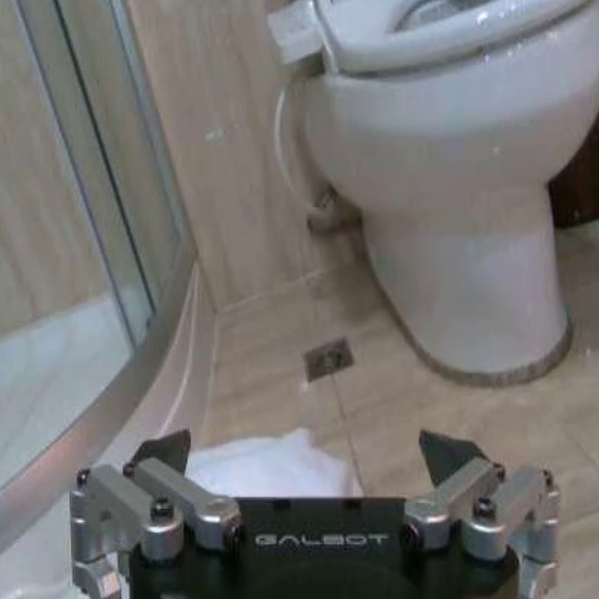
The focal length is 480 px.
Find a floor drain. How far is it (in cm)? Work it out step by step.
Location: (324, 358)
Opposite edges: (305, 367), (350, 350)
Size in the image = √((350 - 305)² + (367 - 350)²) = 48 px
Actual size ≈ 10.2 cm
Depth = focal length × actual size / size in the image = 480 × 10.2 / 48 = 102.0 cm
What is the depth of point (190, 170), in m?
1.264
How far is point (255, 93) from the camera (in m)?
1.216
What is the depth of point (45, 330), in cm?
129.8
